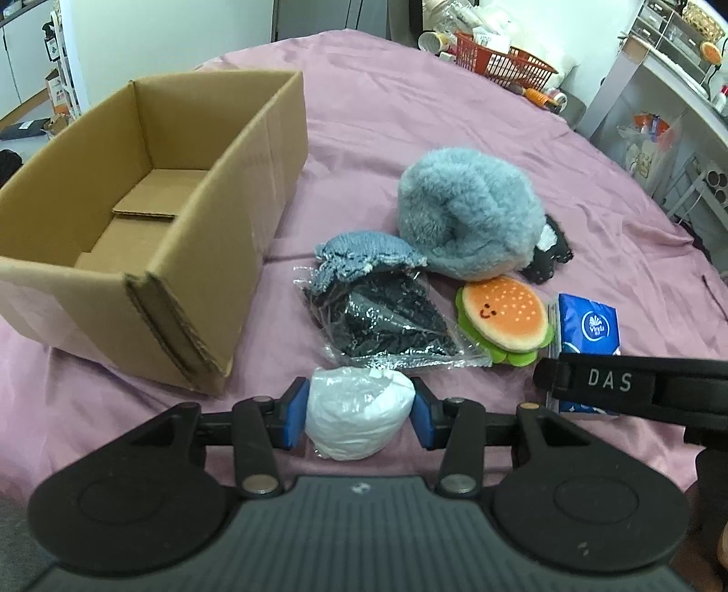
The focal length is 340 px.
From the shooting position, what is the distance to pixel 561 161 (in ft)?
1.088

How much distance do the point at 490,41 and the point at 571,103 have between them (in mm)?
320

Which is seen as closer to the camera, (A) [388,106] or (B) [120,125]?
(B) [120,125]

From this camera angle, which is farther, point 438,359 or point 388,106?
point 388,106

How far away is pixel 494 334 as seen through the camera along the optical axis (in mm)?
165

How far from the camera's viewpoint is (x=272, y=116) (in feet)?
0.491

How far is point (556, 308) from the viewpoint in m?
0.171

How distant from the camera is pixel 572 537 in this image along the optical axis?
0.039m

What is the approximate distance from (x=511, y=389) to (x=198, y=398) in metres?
0.168

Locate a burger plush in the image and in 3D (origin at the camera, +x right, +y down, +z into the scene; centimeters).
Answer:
(505, 318), at (7.7, 0.8, 16.7)

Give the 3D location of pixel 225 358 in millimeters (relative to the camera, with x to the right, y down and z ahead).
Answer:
(-55, 23, 131)

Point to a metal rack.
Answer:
[699, 184]

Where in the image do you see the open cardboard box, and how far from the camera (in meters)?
(255, 181), 0.145 meters

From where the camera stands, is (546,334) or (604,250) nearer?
(546,334)

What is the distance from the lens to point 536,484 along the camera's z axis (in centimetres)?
5.4

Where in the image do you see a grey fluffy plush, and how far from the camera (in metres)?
(468, 218), 0.162 metres

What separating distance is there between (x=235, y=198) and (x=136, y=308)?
6.5 cm

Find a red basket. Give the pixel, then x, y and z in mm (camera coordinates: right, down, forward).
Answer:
(505,63), at (258, -422, 444)

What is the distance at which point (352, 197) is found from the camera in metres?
0.243

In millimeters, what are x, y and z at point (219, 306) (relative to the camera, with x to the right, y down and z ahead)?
(-55, 1, 125)

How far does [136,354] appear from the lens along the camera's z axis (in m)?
0.107

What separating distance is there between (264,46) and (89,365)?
509 millimetres
